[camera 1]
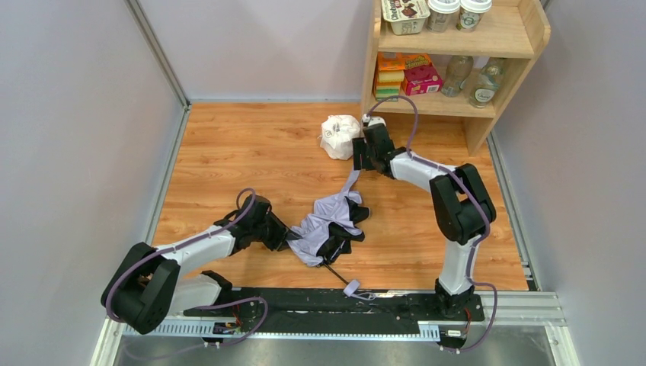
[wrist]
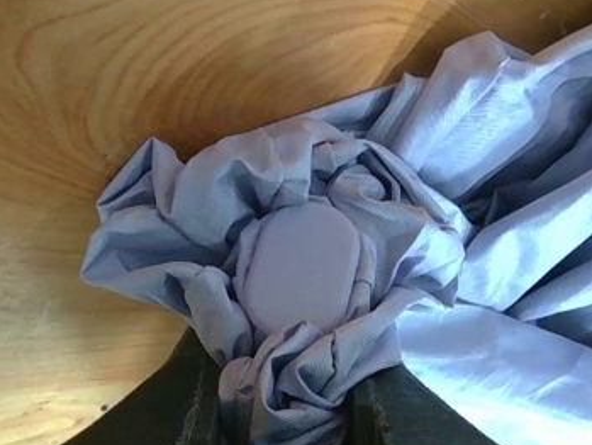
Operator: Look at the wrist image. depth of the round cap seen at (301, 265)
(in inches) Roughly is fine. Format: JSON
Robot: {"value_in": 4}
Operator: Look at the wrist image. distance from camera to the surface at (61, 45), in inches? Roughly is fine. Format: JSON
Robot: {"value_in": 4}
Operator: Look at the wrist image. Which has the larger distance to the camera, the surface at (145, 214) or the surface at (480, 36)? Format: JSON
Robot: {"value": "surface at (480, 36)"}
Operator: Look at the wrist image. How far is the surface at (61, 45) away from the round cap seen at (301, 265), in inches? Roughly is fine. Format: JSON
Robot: {"value_in": 2}
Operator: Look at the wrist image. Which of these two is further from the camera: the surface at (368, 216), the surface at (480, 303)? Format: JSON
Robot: {"value": "surface at (480, 303)"}
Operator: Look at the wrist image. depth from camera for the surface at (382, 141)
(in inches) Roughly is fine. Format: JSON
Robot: {"value_in": 6}
